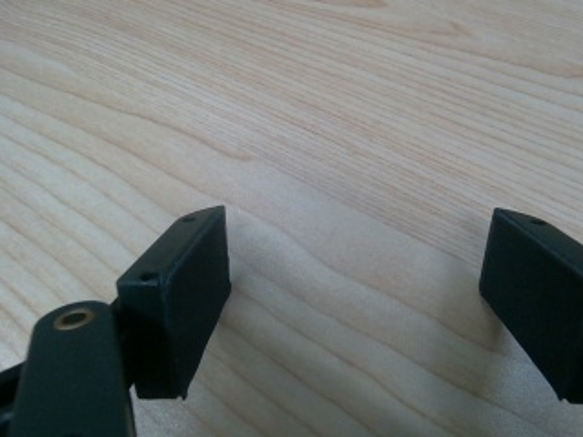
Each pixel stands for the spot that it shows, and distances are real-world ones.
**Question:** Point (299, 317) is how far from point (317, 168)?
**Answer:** 4.7 cm

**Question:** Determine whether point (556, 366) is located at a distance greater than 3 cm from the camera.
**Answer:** Yes

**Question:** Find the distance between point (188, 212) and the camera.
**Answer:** 12.0 cm

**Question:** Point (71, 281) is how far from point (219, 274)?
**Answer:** 5.1 cm

